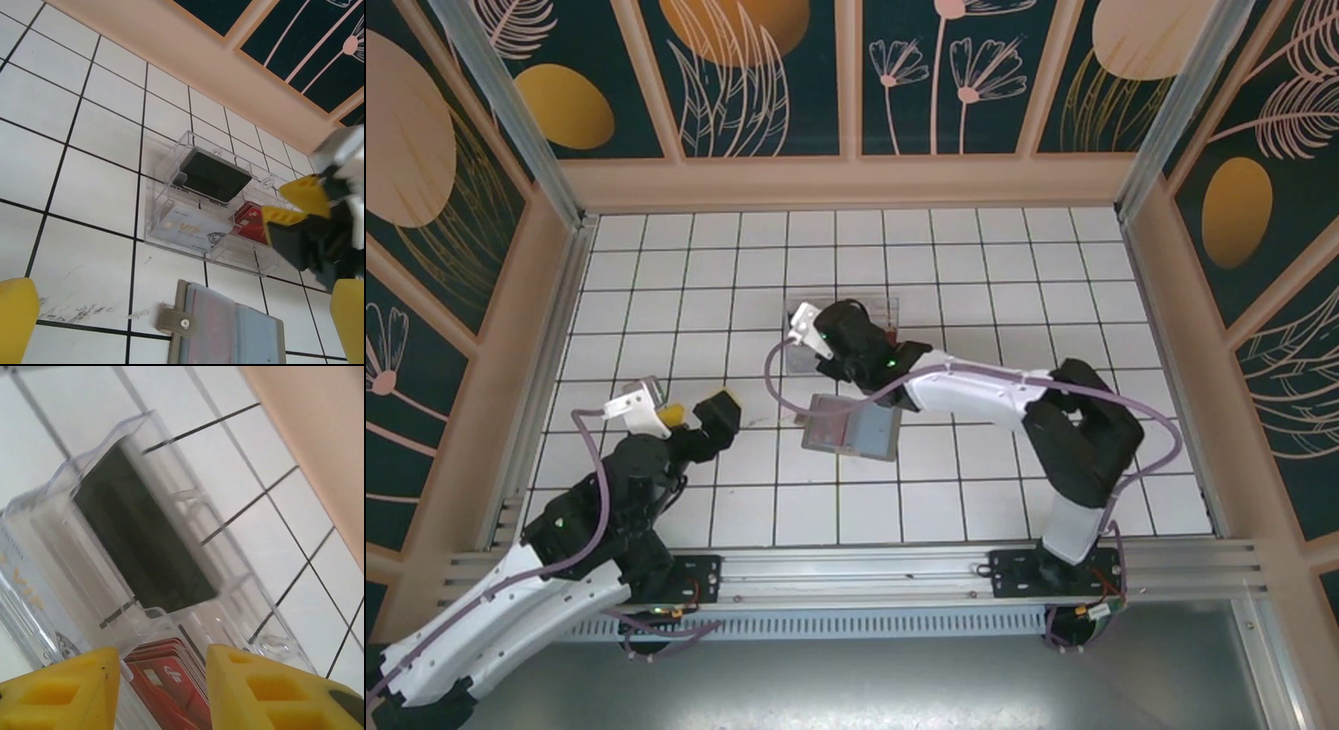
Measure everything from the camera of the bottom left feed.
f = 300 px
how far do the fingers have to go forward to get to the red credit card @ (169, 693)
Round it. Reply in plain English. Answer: Measured along the approach axis, the fingertips are short of the red credit card @ (169, 693) by 4 centimeters.
